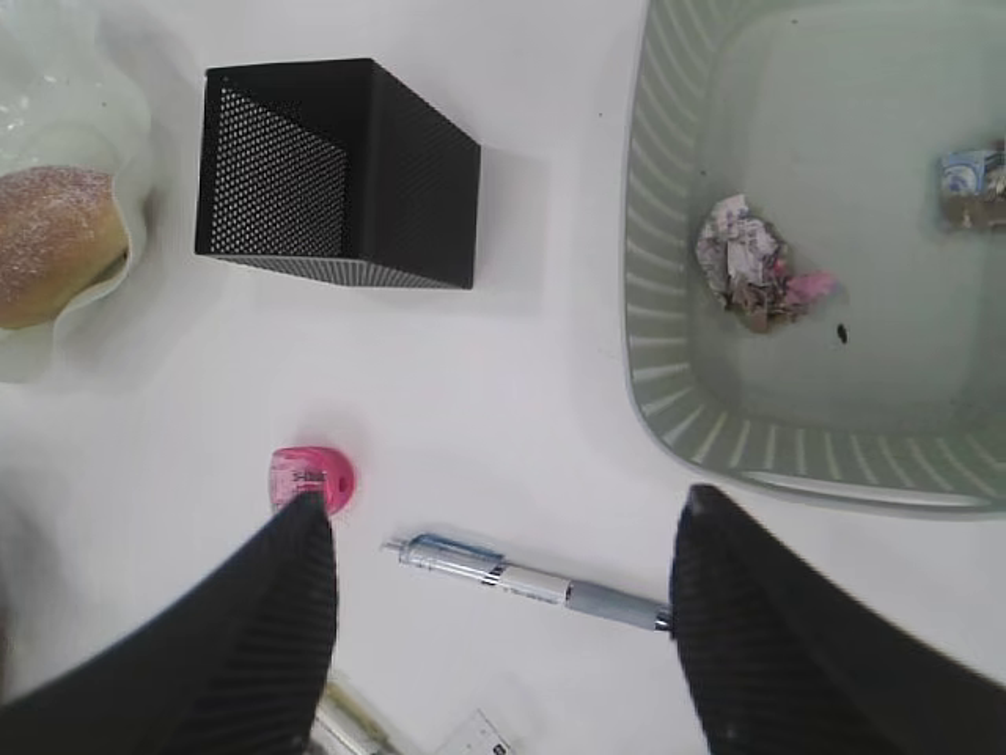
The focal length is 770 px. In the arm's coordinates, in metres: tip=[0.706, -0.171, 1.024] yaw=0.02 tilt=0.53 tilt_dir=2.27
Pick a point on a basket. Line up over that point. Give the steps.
Basket: pixel (660, 379)
Spot straight below the gripper: (638, 414)
Gap right in the image ≈ 0.002 m
Gap up in the image ≈ 0.010 m
Image right, in the arm's axes = (cos(yaw), sin(yaw)) = (cos(0.02), sin(0.02)) = (1.000, 0.020)
Image up, in the arm's axes = (-sin(yaw), cos(yaw)) = (-0.020, 1.000)
Move = gap right × image right + gap up × image up = 0.002 × (1.000, 0.020) + 0.010 × (-0.020, 1.000) = (0.002, 0.010) m
Target = tip + move = (0.706, -0.171) + (0.002, 0.010) = (0.708, -0.161) m
Length of the move = √(0.002² + 0.010²) = 0.010 m
Already lined up (within 0.02 m)? 0.010 < 0.02, so yes
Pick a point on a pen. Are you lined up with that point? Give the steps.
Pen: pixel (535, 584)
Spot straight below the gripper: (638, 414)
Gap right in the image ≈ -0.060 m
Gap up in the image ≈ -0.088 m
Image right, in the arm's axes = (cos(yaw), sin(yaw)) = (cos(0.02), sin(0.02)) = (1.000, 0.020)
Image up, in the arm's axes = (-sin(yaw), cos(yaw)) = (-0.020, 1.000)
Move = gap right × image right + gap up × image up = -0.060 × (1.000, 0.020) + (-0.088) × (-0.020, 1.000) = (-0.058, -0.089) m
Target = tip + move = (0.706, -0.171) + (-0.058, -0.089) = (0.648, -0.260) m
Length of the move = √((-0.058)² + (-0.089)²) = 0.106 m
Lined up (within 0.02 m)? 0.106 ≥ 0.02, so no
